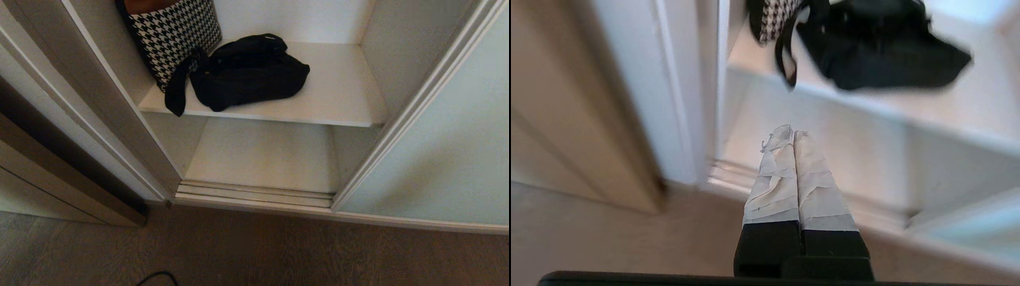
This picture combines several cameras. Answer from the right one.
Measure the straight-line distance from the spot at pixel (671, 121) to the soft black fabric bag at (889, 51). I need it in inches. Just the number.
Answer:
17.5
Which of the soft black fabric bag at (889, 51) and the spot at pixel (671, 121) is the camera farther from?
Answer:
spot at pixel (671, 121)
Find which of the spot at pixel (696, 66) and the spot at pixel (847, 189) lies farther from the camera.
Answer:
spot at pixel (847, 189)
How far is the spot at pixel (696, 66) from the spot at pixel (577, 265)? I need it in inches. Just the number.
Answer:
28.7
